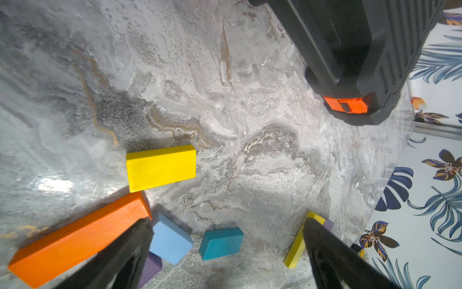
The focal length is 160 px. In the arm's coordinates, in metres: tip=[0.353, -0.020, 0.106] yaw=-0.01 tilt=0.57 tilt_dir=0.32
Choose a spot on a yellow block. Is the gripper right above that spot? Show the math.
Yellow block: pixel (161, 167)
Where the gripper would land: (186, 170)
Error right in the picture ≈ -0.022 m
Error up in the picture ≈ 0.008 m
Picture right, in the arm's axes = (cos(yaw), sin(yaw)) = (cos(-0.01), sin(-0.01)) = (1.000, -0.010)
Picture up, in the arm's axes = (-sin(yaw), cos(yaw)) = (0.010, 1.000)
Move = error right × picture right + error up × picture up = -0.022 × (1.000, -0.010) + 0.008 × (0.010, 1.000) = (-0.022, 0.008) m
Target = tip + move = (0.353, -0.020) + (-0.022, 0.008) = (0.331, -0.012) m
Distance to move = √((-0.022)² + 0.008²) = 0.023 m
Lined up (within 0.02 m)? 0.023 ≥ 0.02, so no
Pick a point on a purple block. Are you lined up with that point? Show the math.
Purple block: pixel (150, 267)
Where the gripper would land: (186, 170)
Error right in the picture ≈ -0.045 m
Error up in the picture ≈ -0.094 m
Picture right, in the arm's axes = (cos(yaw), sin(yaw)) = (cos(-0.01), sin(-0.01)) = (1.000, -0.010)
Picture up, in the arm's axes = (-sin(yaw), cos(yaw)) = (0.010, 1.000)
Move = error right × picture right + error up × picture up = -0.045 × (1.000, -0.010) + (-0.094) × (0.010, 1.000) = (-0.046, -0.094) m
Target = tip + move = (0.353, -0.020) + (-0.046, -0.094) = (0.307, -0.114) m
Distance to move = √((-0.046)² + (-0.094)²) = 0.105 m
Lined up (within 0.02 m)? 0.105 ≥ 0.02, so no
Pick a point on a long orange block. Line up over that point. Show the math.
Long orange block: pixel (74, 240)
Where the gripper would land: (186, 170)
Error right in the picture ≈ -0.092 m
Error up in the picture ≈ -0.036 m
Picture right, in the arm's axes = (cos(yaw), sin(yaw)) = (cos(-0.01), sin(-0.01)) = (1.000, -0.010)
Picture up, in the arm's axes = (-sin(yaw), cos(yaw)) = (0.010, 1.000)
Move = error right × picture right + error up × picture up = -0.092 × (1.000, -0.010) + (-0.036) × (0.010, 1.000) = (-0.092, -0.035) m
Target = tip + move = (0.353, -0.020) + (-0.092, -0.035) = (0.261, -0.055) m
Distance to move = √((-0.092)² + (-0.035)²) = 0.098 m
Lined up already (within 0.02 m)? 0.098 ≥ 0.02, so no
